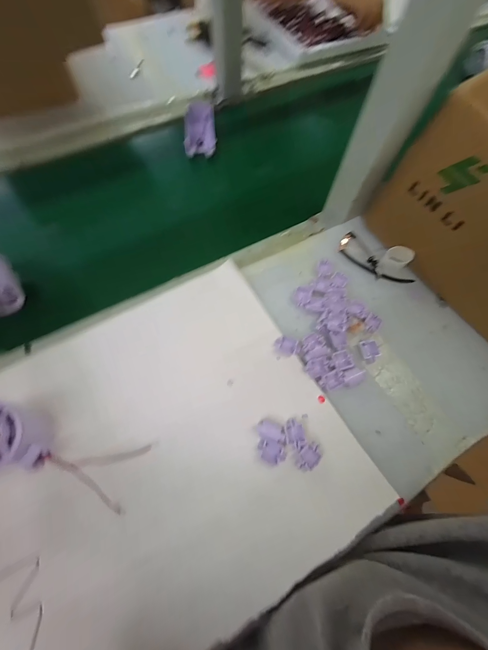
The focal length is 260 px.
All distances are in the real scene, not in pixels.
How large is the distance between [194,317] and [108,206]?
0.393m

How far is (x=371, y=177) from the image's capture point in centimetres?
30.4

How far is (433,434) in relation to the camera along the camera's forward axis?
0.273m

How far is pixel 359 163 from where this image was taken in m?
0.301

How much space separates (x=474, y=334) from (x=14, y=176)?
726 mm

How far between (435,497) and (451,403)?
69.9cm

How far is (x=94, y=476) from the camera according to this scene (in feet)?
0.767

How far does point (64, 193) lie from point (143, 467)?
0.517 meters

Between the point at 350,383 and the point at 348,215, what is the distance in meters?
0.225

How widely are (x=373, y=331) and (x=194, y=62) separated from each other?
0.719 metres

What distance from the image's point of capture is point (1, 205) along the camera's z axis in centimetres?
41.2

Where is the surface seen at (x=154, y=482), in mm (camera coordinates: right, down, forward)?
(-91, 160, 260)

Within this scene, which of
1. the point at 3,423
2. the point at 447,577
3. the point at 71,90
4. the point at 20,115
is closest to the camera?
the point at 447,577

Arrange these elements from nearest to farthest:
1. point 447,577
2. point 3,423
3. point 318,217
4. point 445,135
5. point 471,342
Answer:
point 447,577, point 3,423, point 445,135, point 471,342, point 318,217

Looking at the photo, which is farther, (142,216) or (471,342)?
(142,216)

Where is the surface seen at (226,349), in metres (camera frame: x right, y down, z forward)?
(-0.022, 0.031, 0.322)

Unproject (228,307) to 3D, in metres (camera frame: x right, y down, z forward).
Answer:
(-0.020, -0.023, 0.330)

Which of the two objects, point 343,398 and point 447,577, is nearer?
point 447,577

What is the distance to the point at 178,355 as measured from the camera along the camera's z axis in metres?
0.322

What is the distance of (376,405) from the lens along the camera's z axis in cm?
28.2

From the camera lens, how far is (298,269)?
339 millimetres

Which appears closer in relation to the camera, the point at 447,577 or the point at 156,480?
the point at 447,577

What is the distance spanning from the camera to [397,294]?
12.96 inches
